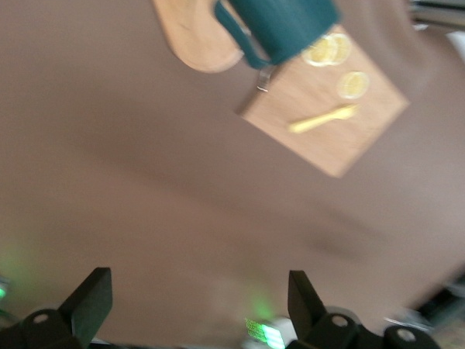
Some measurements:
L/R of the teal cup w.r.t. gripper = right
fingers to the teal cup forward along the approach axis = 5 inches
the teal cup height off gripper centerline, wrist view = 8 inches up
